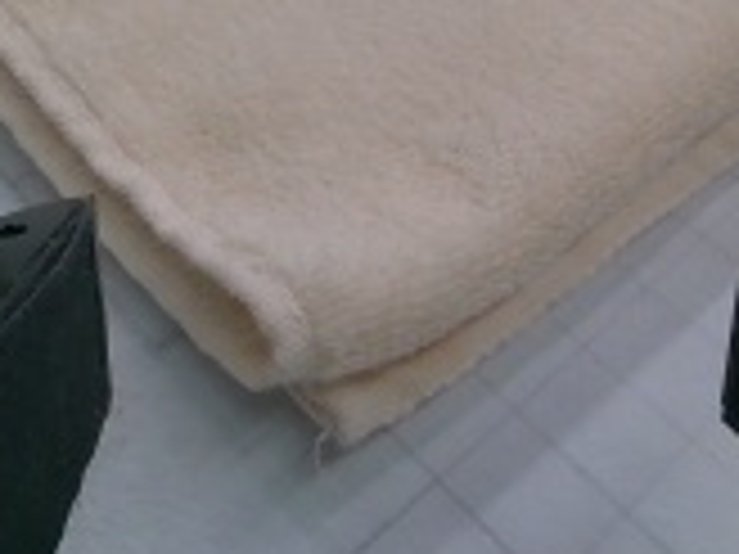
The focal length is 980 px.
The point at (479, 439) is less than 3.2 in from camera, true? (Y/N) N.
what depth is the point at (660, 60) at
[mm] 190 mm.
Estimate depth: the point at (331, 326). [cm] 15 cm.
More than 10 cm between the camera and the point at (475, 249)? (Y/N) Y.
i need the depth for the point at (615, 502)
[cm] 16 cm.
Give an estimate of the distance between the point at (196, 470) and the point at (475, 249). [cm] 6 cm.
